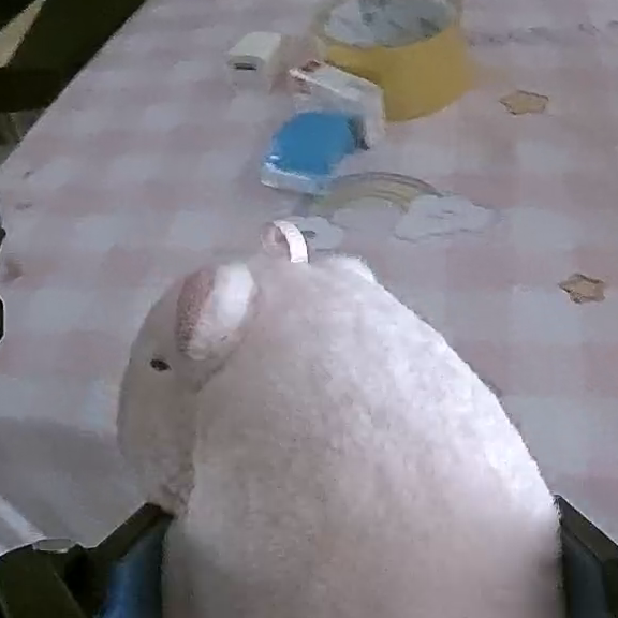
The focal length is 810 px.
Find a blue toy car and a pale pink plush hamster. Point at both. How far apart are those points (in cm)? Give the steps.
Blue toy car: at (308, 151), depth ≈ 36.9 cm
Pale pink plush hamster: at (340, 466), depth ≈ 10.4 cm
Difference in the image plane ≈ 10.0 cm
Depth difference = 36.9 - 10.4 = 26.5 cm
Straight-line distance = sqrt(difference in the image plane^2 + depth difference^2) = sqrt(10.0^2 + 26.5^2) = 28.3 cm
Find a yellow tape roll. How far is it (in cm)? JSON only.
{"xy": [401, 46], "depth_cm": 37.9}
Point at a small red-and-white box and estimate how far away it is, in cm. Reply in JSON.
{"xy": [337, 90], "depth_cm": 38.2}
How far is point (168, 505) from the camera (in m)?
0.113
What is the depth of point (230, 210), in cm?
37.2
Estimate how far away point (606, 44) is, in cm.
44.7
